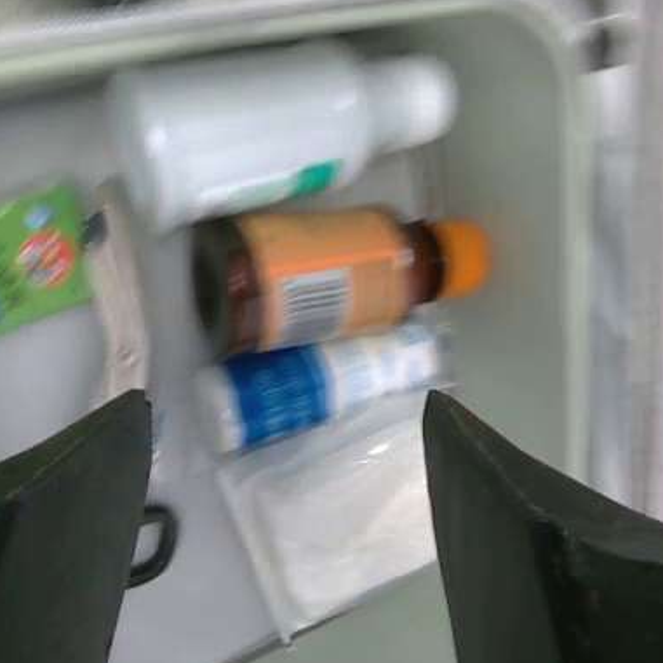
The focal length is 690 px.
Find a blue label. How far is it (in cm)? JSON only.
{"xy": [281, 385], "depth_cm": 22.8}
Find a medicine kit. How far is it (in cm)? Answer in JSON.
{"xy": [585, 159], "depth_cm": 19.7}
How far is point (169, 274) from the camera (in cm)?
22.6
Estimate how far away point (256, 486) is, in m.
0.255
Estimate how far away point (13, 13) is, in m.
0.193
